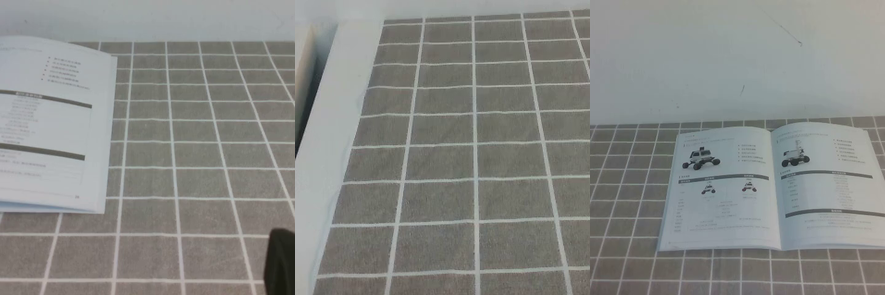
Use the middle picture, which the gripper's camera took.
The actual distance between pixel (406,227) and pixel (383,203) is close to 3 cm.
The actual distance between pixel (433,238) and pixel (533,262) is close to 6 cm.
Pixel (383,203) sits 37 cm from the camera.
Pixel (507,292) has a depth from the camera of 30 cm.
